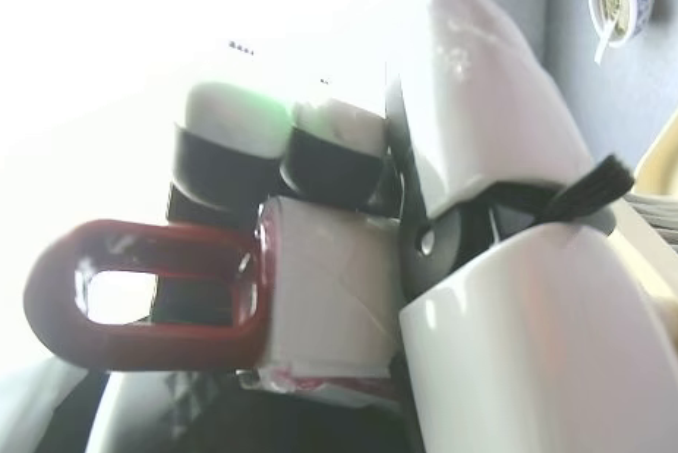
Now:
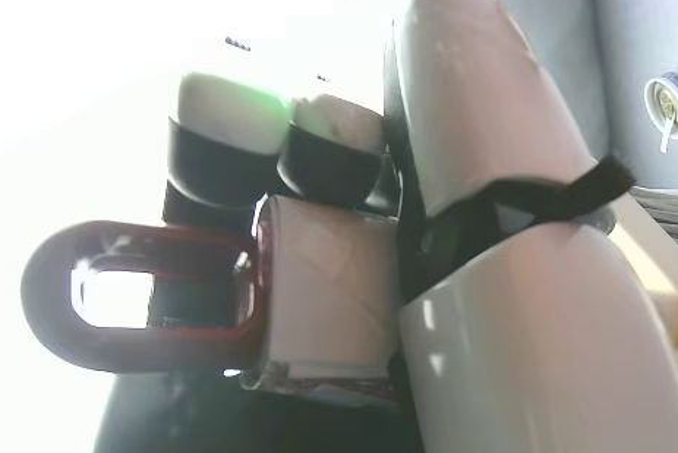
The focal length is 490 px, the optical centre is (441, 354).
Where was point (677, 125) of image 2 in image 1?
[618, 30]
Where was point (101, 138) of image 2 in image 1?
out of view
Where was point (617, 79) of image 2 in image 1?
out of view
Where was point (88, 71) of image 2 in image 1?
out of view
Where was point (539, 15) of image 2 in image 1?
out of view
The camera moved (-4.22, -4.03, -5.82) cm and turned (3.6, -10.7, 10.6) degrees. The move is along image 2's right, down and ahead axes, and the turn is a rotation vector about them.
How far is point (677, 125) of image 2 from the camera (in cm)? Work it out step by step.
Same point in image 1: (618, 30)
Lens distortion: too large to triangulate
Depth ≈ 34.3 cm
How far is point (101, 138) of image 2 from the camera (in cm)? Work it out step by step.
Same point in image 1: out of view, so can't triangulate
Depth ≈ 35.5 cm
